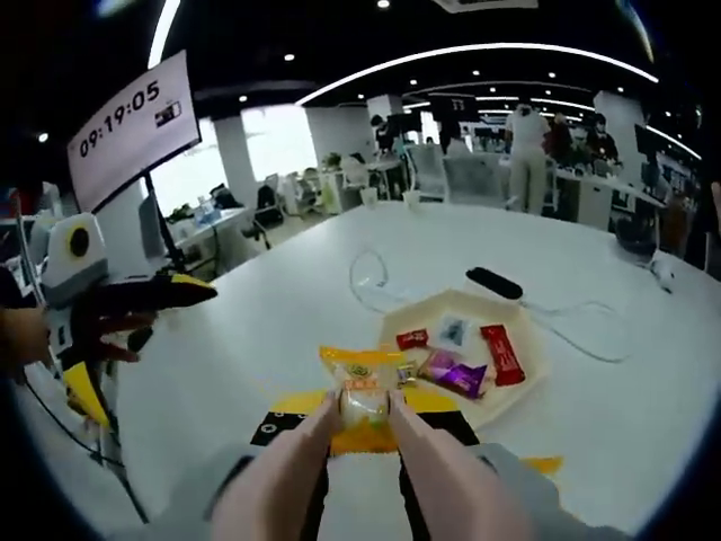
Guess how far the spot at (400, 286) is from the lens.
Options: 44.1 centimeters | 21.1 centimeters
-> 44.1 centimeters
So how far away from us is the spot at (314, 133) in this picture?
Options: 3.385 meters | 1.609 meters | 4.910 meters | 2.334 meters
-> 4.910 meters
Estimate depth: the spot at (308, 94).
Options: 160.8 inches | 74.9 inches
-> 160.8 inches
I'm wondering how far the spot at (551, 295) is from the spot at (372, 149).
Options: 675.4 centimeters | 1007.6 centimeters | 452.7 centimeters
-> 675.4 centimeters
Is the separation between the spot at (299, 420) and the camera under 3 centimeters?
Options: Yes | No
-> No
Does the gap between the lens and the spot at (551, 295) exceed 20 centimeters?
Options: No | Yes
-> Yes
